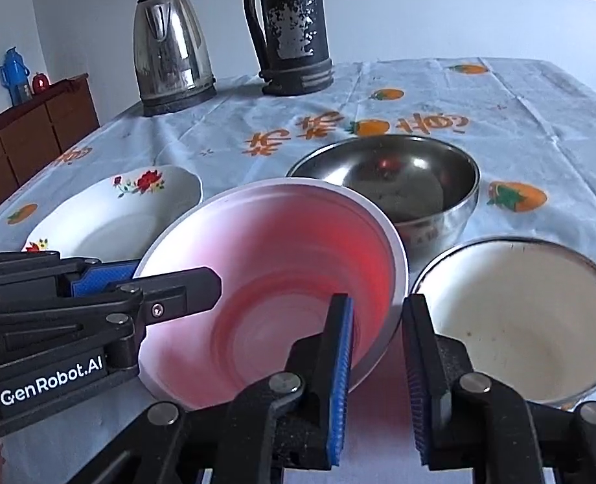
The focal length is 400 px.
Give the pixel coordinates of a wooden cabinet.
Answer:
[19,139]

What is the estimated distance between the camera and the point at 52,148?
2042mm

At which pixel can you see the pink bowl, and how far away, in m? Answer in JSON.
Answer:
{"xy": [278, 288], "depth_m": 0.194}

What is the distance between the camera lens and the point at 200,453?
7.3cm

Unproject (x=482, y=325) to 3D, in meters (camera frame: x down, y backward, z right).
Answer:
(0.050, -0.207, 0.103)

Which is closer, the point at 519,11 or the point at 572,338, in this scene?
the point at 572,338

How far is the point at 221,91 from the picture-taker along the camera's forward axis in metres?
0.77

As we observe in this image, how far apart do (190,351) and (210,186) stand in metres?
0.27

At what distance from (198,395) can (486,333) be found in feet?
0.51

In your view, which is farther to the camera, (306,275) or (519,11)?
(519,11)

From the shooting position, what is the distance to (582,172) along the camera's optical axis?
1.032ft

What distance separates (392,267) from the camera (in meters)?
0.14

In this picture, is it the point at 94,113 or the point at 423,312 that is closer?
the point at 423,312

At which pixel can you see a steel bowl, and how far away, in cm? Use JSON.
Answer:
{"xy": [389, 178], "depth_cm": 28.3}

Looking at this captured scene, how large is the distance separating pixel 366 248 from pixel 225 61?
81.89 inches

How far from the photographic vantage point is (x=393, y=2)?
5.133 feet

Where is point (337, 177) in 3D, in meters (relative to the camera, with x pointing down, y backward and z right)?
(-0.048, -0.298, 0.029)

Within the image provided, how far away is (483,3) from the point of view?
1.45 metres

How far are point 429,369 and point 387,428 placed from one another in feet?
0.36

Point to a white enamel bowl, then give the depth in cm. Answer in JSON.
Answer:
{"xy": [525, 327], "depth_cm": 19.6}

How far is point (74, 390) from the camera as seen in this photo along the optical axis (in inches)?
3.28
